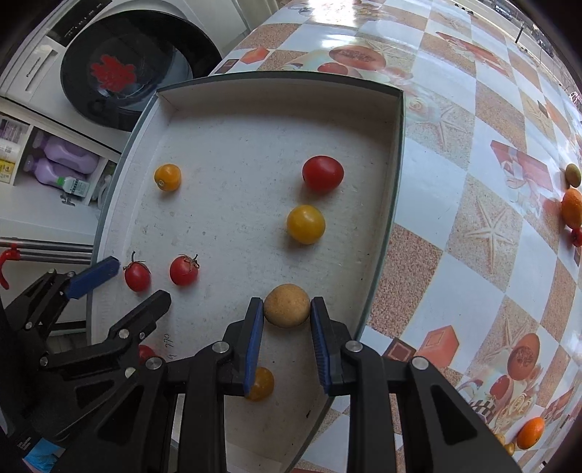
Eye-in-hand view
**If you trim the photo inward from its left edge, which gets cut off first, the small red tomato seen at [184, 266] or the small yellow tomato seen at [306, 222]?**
the small red tomato

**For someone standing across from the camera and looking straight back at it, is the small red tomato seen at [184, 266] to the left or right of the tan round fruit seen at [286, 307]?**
right

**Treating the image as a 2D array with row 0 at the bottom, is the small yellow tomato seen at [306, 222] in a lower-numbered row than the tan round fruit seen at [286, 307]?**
no

